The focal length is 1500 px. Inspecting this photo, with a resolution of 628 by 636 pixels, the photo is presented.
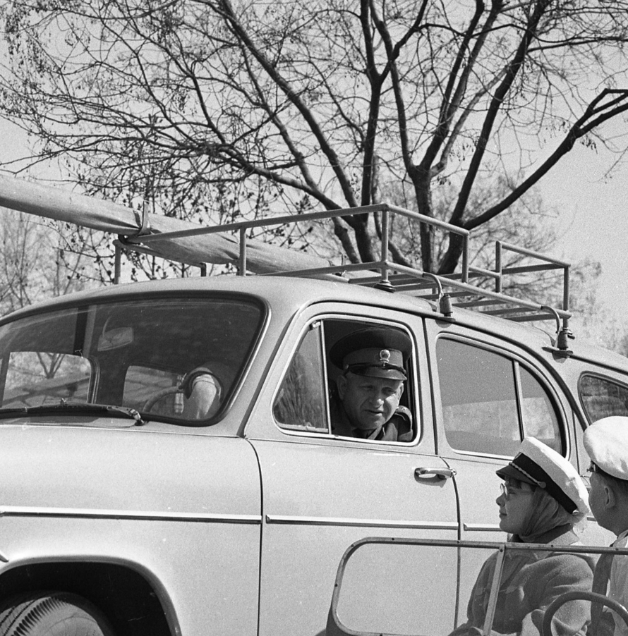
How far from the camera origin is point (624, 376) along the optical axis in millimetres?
7817

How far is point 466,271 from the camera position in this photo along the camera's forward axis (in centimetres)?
684

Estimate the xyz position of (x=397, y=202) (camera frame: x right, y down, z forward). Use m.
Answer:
(0.95, -1.31, 17.22)

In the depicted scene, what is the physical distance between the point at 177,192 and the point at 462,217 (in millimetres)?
2956

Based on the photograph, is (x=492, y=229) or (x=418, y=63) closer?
(x=418, y=63)

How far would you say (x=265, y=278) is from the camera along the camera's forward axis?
5.86m

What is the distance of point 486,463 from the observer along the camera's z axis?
6320 mm

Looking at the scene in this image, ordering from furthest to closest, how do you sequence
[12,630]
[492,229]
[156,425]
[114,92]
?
[492,229]
[114,92]
[156,425]
[12,630]

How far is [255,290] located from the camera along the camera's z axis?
570cm

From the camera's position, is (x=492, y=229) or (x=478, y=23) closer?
(x=478, y=23)

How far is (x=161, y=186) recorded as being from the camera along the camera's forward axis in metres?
13.4

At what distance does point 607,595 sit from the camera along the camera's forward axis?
4.28 m

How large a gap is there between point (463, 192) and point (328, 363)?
806cm

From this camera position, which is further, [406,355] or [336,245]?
[336,245]

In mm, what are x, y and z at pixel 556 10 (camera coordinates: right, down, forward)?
(2033, -2582, 12897)

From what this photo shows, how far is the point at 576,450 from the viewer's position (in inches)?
278

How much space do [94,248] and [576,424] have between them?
699cm

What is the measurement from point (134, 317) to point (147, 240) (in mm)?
1681

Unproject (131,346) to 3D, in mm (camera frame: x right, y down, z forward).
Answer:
(-692, 108, 5684)

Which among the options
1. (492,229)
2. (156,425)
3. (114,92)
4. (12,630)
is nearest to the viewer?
(12,630)

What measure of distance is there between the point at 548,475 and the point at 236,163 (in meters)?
9.12

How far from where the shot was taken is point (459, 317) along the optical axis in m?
6.47

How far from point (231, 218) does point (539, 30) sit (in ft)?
10.1
